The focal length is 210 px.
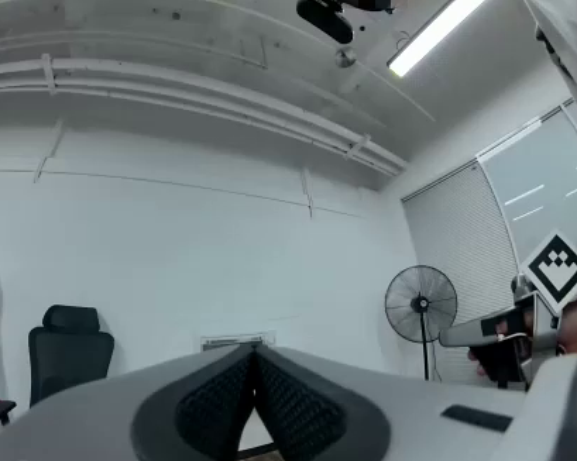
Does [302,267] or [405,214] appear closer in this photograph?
[302,267]

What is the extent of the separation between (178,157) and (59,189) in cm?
98.8

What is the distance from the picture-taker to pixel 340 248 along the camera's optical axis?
7.211ft

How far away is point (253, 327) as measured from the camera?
1.44m

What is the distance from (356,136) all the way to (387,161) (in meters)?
0.78

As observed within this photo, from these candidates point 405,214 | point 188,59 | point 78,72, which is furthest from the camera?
point 405,214

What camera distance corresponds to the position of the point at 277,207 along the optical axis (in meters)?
1.96

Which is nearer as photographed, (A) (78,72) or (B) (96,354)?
(B) (96,354)

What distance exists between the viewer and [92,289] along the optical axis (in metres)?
0.95

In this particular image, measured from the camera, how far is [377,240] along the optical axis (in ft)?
8.54

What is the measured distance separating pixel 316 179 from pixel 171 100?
1667mm

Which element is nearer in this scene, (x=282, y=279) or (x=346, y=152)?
(x=282, y=279)

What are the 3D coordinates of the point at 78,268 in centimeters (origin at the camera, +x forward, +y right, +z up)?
(93.2, -131.7, -23.3)

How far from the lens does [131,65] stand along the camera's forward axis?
1.03 metres

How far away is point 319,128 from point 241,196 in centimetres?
102.5

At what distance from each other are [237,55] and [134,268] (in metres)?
1.98

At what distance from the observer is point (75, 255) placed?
94.3cm

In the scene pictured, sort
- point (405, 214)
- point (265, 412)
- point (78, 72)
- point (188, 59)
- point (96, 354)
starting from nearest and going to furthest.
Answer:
point (265, 412) → point (96, 354) → point (78, 72) → point (188, 59) → point (405, 214)

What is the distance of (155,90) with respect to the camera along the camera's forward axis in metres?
1.26

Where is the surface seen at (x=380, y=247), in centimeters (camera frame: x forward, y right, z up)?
(258.6, 113.2, -19.9)

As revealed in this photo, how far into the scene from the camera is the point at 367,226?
2.60m

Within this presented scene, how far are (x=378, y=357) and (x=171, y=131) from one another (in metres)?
3.01

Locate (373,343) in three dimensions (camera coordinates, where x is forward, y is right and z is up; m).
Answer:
(1.988, 0.895, -1.127)
